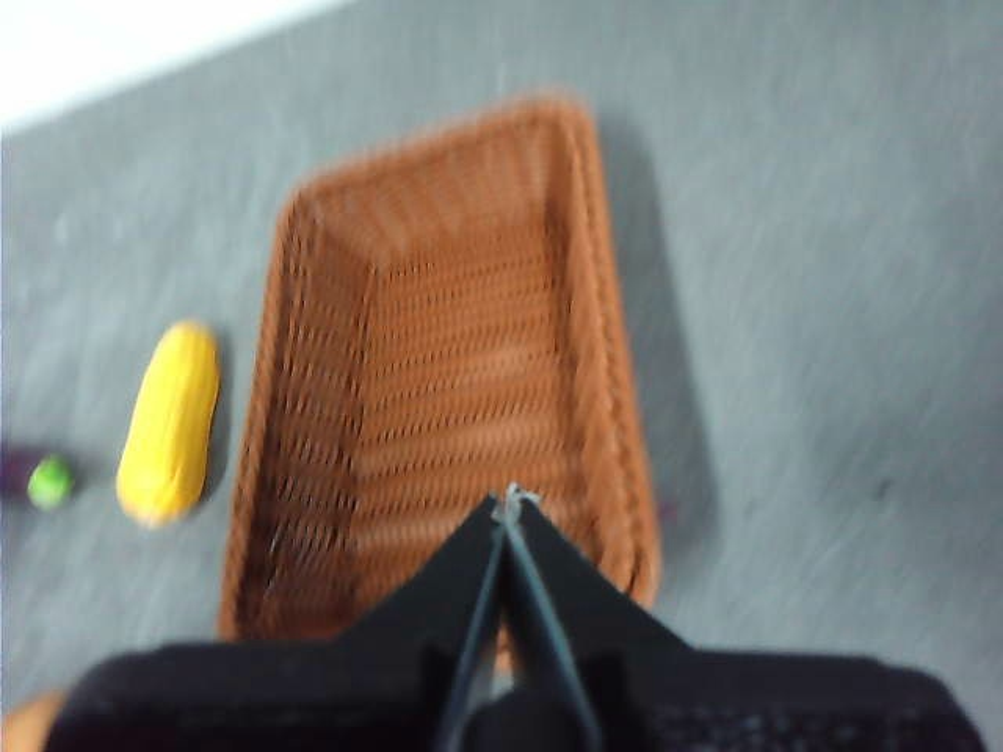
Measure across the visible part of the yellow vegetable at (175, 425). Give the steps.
Physical size ≈ 4.6 cm
Edges: (133, 415), (209, 434)
Size in the image = √((209 − 133)² + (434 − 415)²) = 78 px
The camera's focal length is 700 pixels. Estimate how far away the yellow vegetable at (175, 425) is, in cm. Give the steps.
Distance = focal length × physical size / size in the image = 700 × 4.6 / 78 = 41.3 cm
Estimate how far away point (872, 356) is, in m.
0.322
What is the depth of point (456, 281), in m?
0.420
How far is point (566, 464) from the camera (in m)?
0.344
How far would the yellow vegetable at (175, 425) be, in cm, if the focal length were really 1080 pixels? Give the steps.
Distance = focal length × physical size / size in the image = 1080 × 4.6 / 78 = 63.7 cm
